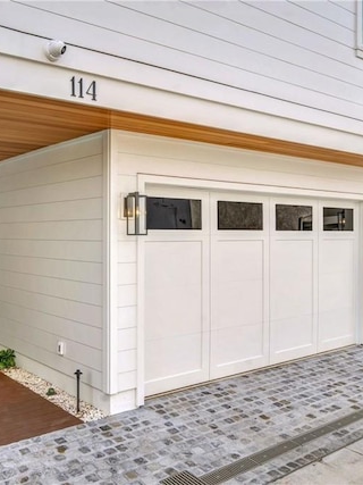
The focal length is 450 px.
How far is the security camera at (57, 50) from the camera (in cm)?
318.9
